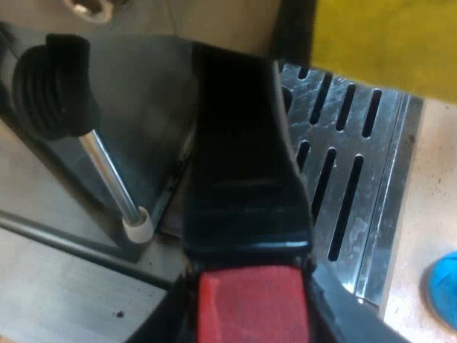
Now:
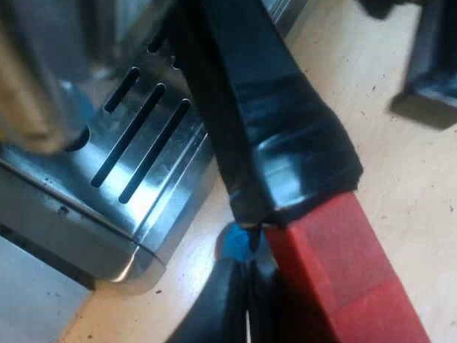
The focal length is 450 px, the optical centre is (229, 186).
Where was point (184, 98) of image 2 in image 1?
[356, 154]
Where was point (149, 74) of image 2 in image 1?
[318, 143]
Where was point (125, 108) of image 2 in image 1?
[307, 178]
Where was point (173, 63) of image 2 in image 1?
[335, 127]
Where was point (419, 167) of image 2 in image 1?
out of view
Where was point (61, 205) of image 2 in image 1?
hidden
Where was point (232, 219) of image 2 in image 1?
[432, 264]
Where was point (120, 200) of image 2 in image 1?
[330, 259]
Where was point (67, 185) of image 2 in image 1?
hidden
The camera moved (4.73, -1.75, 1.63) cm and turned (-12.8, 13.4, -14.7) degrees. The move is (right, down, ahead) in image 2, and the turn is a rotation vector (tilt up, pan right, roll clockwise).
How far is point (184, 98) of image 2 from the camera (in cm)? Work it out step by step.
Same point in image 1: (356, 154)
Lens distortion: small
With the camera's turn undone = (356, 154) rotated by (12.8, -13.4, 14.7) degrees = (267, 74)
Shift in x = 267 − 184 = 83 px
Pixels from centre = 267 − 229 = 38 px
Depth = (focal length × move right − pixels from centre × move ahead) / shift = (450 × 4.73 − 38 × 1.63) / 83 = (2128.5 − 61.94) / 83 = 2066.56 / 83 = 24.9 cm
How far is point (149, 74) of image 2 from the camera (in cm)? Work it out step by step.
Same point in image 1: (318, 143)
Lens distortion: small
With the camera's turn undone = (318, 143) rotated by (12.8, -13.4, 14.7) degrees = (235, 52)
Shift in x = 235 − 149 = 86 px
Pixels from centre = 235 − 229 = 6 px
Depth = (focal length × move right − pixels from centre × move ahead) / shift = (450 × 4.73 − 6 × 1.63) / 86 = (2128.5 − 9.78) / 86 = 2118.72 / 86 = 24.6 cm
